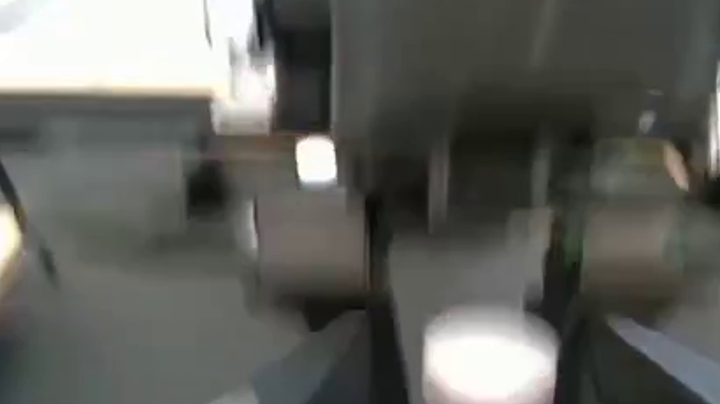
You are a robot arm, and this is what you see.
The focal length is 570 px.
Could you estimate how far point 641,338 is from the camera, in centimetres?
It's about 8.4 cm away.
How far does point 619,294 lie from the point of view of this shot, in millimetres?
117 mm, roughly.
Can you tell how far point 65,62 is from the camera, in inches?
It's about 25.1 in away.
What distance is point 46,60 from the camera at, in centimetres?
It's roughly 63.5 cm from the lens.
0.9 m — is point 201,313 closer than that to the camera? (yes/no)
Yes.
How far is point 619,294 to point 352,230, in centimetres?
Somewhere around 5.9 cm.
